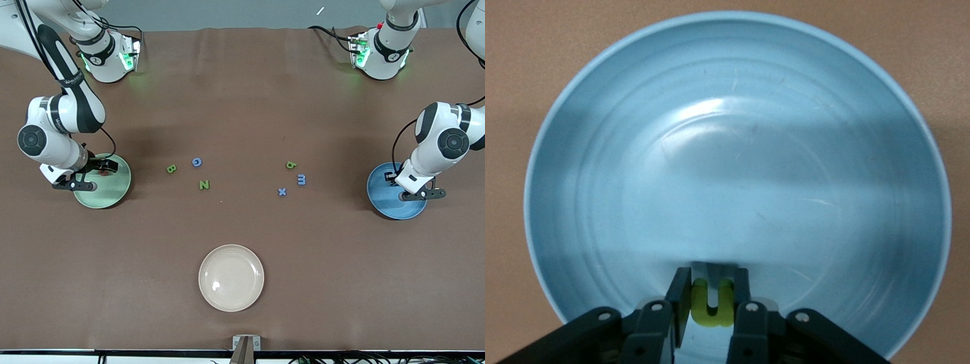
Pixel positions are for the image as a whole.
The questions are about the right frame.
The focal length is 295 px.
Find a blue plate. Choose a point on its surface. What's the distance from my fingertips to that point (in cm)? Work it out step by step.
Where the fingertips would meet: pixel (711, 296), depth ≈ 16.4 cm
Blue plate: pixel (735, 152), depth ≈ 15.0 cm
Ahead = object depth - fingertip depth = 15.0 - 16.4 = -1.4 cm
Right of the fingertips ≈ 1.3 cm
Down from the fingertips ≈ -7.9 cm
Distance = √(ahead² + right² + down²) = √((-1.4)² + 1.3² + (-7.9)²) = 8.1 cm
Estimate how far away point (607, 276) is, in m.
0.170
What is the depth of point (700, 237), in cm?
16.2
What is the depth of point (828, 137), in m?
0.143
